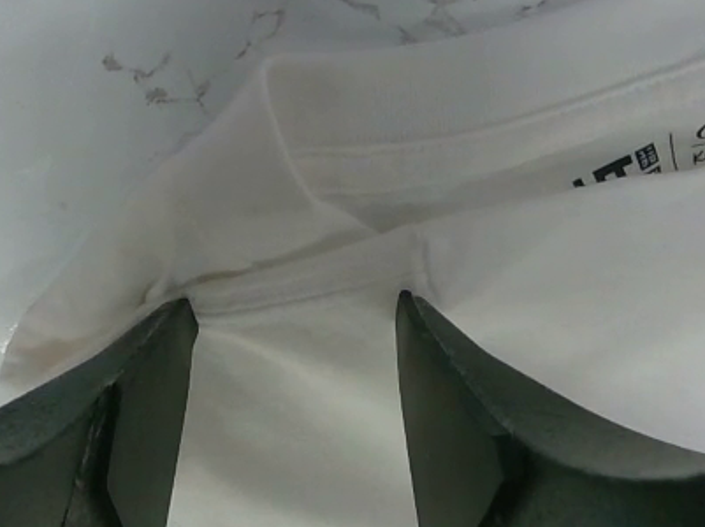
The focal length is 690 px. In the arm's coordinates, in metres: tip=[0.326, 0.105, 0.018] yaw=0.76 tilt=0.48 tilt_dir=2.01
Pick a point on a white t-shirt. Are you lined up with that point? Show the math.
White t-shirt: pixel (670, 297)
Where the gripper would land: (287, 313)
Gap right in the image ≈ 0.092 m
Gap up in the image ≈ -0.003 m
Image right, in the arm's axes = (cos(yaw), sin(yaw)) = (cos(0.76), sin(0.76)) = (0.725, 0.689)
Image up, in the arm's axes = (-sin(yaw), cos(yaw)) = (-0.689, 0.725)
Move = gap right × image right + gap up × image up = 0.092 × (0.725, 0.689) + (-0.003) × (-0.689, 0.725) = (0.069, 0.061) m
New position = tip + move = (0.326, 0.105) + (0.069, 0.061) = (0.395, 0.166) m
Distance to move = √(0.069² + 0.061²) = 0.092 m
Lined up (within 0.02 m)? 0.092 ≥ 0.02, so no
